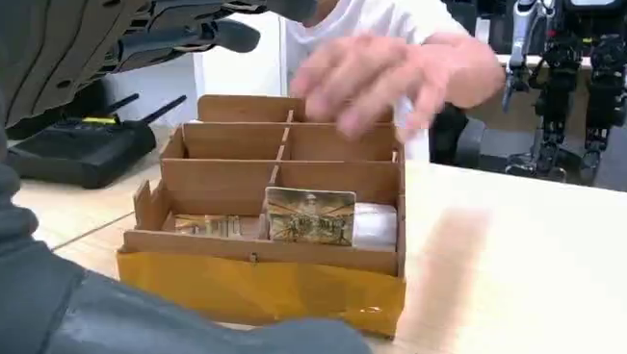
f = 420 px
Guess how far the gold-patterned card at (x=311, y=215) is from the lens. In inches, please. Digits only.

11.0

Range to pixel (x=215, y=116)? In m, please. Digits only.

0.403

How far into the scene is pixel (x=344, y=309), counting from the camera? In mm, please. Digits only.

275

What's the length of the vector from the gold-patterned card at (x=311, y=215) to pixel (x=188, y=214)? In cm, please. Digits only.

14.2

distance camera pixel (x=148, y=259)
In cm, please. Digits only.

28.1

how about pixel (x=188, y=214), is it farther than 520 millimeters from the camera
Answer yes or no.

No

